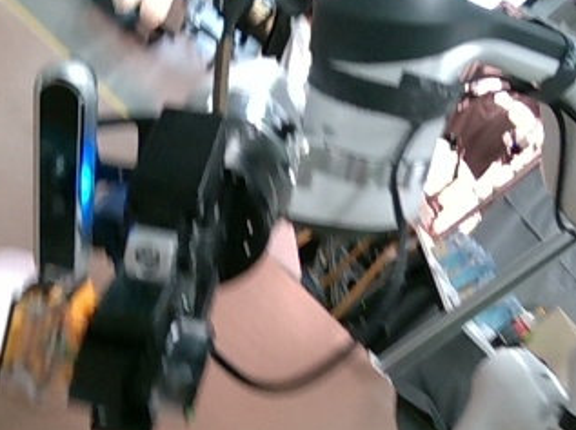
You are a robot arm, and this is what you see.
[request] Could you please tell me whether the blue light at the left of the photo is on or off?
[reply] The blue light is on.
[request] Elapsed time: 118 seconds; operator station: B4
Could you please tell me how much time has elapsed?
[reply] 118 seconds
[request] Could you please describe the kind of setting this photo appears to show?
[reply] A cluttered indoor workspace with robot equipment
[request] Need depth of the point at (28, 176) from the camera. Give it in millimeters. Roughly is fine.
[reply] 1054 millimeters
[request] distance from camera to the spot at (39, 343) (millimeters)? Roughly is fine.
[reply] 389 millimeters
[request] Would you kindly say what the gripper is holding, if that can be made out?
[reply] Can't tell from this view
